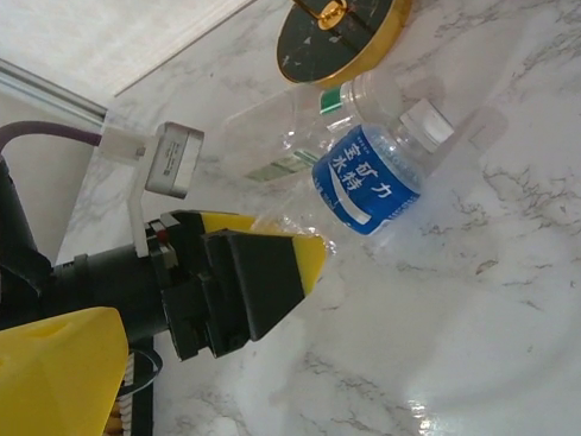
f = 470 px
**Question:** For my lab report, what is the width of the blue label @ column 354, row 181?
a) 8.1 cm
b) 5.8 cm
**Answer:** b

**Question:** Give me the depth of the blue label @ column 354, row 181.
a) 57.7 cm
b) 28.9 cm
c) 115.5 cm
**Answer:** b

